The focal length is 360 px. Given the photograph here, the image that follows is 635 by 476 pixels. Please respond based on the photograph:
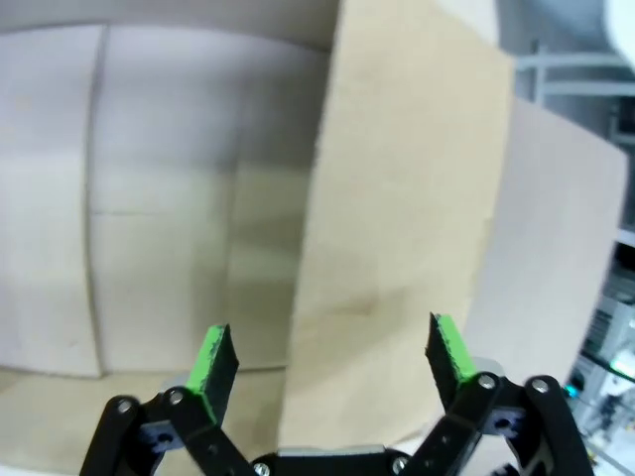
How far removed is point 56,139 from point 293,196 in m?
0.169

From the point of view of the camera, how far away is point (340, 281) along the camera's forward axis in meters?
0.140

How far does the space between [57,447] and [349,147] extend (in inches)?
9.44

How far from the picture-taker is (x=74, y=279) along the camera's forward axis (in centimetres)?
21.1

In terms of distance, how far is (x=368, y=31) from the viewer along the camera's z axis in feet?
0.370

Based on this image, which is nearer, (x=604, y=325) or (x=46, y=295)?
(x=46, y=295)

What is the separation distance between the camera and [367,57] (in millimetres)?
116

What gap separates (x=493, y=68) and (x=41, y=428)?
1.124 ft

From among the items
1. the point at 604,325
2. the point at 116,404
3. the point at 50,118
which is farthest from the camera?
the point at 604,325

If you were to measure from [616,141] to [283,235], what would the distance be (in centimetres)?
233.7

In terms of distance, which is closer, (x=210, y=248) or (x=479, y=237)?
(x=479, y=237)

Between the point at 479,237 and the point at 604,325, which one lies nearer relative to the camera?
the point at 479,237

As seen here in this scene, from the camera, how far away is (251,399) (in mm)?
261

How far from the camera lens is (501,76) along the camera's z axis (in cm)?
15.8

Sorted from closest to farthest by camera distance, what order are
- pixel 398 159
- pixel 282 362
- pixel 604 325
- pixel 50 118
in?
pixel 398 159, pixel 50 118, pixel 282 362, pixel 604 325

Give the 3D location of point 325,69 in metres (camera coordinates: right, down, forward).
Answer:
(0.006, -0.123, 0.236)

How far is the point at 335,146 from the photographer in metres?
0.120

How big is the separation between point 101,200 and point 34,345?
130mm

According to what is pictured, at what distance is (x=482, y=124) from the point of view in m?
0.159

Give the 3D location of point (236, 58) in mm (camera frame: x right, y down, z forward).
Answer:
(-54, -123, 215)

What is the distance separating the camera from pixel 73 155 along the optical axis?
0.192 metres

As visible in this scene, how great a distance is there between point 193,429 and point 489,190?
17.4cm

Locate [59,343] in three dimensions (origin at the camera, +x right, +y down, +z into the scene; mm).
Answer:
(-193, 74, 216)
